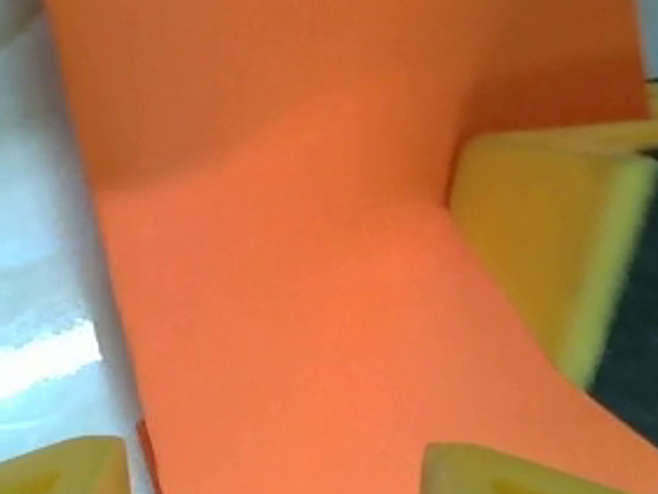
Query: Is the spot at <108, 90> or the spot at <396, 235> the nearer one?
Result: The spot at <108, 90>, I think.
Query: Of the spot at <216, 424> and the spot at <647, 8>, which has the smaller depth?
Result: The spot at <216, 424> is closest.
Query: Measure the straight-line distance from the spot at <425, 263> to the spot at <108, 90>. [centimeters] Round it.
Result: ~5 centimeters
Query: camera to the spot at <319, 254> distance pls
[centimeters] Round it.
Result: Around 14 centimeters.
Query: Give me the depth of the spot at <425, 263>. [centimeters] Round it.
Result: Depth: 14 centimeters.
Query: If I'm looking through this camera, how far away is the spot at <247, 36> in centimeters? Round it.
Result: 12 centimeters, roughly.
